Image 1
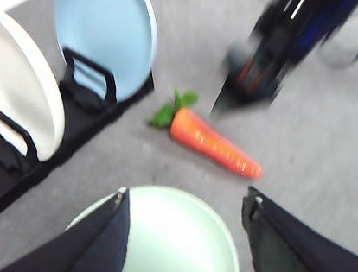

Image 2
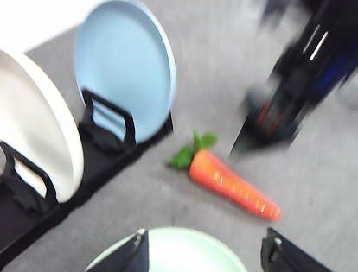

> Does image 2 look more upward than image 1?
Yes
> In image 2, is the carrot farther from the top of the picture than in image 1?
Yes
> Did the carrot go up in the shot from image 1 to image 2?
No
